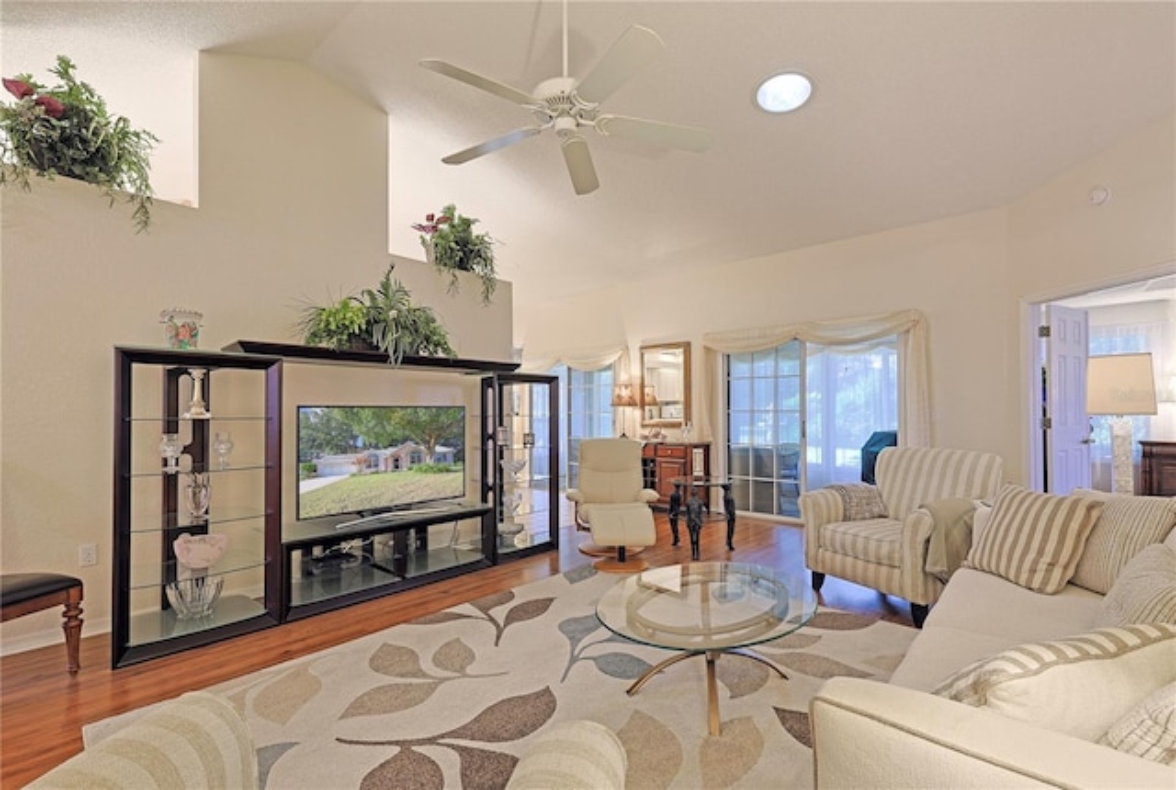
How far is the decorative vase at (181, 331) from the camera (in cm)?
319.1
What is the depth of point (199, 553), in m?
3.06
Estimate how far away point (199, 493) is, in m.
3.17
